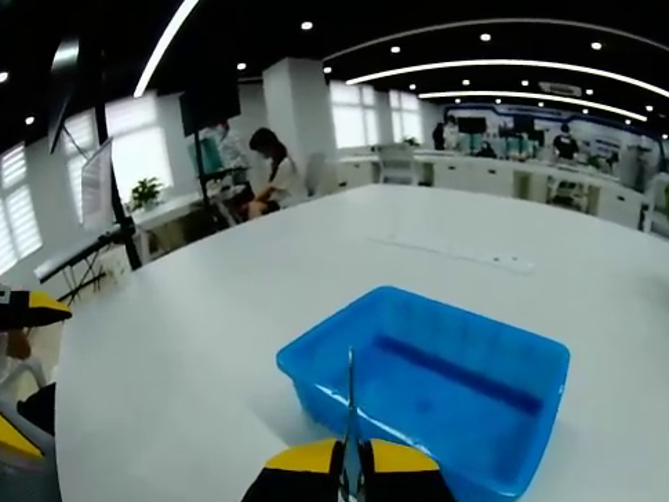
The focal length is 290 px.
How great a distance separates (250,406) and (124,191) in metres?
4.42

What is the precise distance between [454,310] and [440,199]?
0.69 metres

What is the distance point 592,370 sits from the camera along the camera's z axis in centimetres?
16.7

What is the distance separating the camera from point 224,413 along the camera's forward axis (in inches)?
7.71

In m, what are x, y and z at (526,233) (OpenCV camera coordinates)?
(0.383, -0.050, 0.498)

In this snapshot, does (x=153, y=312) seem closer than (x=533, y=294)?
No

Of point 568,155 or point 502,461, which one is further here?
point 568,155

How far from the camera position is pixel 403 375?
0.21 metres

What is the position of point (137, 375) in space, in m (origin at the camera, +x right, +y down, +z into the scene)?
(-0.220, 0.125, 0.244)

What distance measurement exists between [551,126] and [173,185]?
247.10 inches

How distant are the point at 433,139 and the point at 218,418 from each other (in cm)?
607.4

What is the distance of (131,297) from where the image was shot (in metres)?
0.45

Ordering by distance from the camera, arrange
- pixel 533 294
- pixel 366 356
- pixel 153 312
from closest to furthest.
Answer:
pixel 366 356
pixel 533 294
pixel 153 312

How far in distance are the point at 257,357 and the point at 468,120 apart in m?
5.77

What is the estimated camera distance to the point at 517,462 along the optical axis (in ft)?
0.39

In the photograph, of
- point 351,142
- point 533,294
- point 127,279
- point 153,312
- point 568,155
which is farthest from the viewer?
point 351,142

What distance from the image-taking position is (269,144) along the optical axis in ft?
6.81

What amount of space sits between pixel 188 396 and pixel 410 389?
194 mm

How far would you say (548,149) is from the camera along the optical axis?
12.458ft

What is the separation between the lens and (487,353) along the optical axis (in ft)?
0.60

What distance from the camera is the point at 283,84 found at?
12.363 ft

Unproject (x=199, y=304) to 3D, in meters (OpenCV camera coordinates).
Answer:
(-0.194, 0.070, 0.381)

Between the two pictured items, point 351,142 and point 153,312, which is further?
point 351,142
